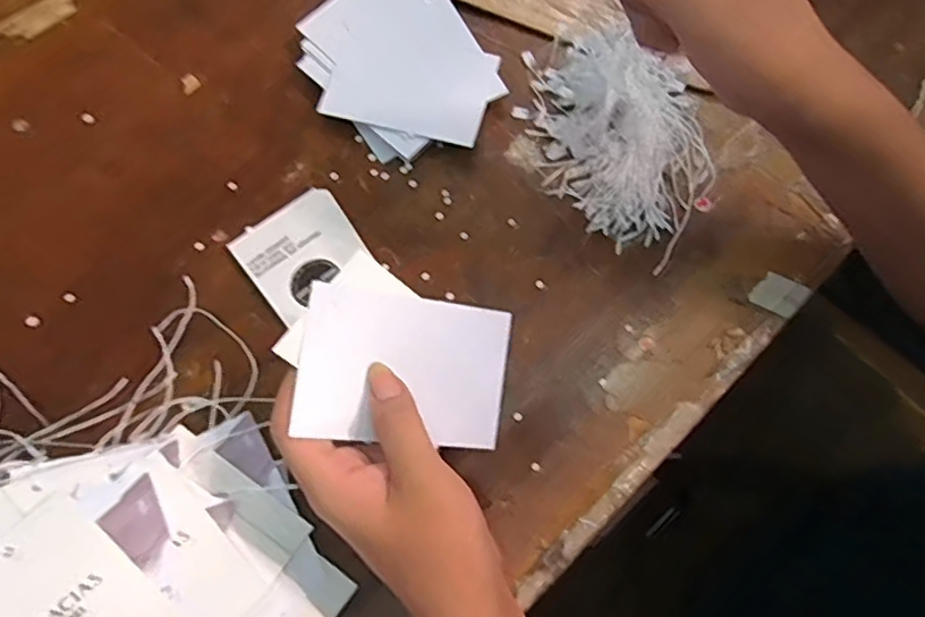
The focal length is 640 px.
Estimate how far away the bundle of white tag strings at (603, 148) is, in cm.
40.8
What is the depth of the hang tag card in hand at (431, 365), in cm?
31.1
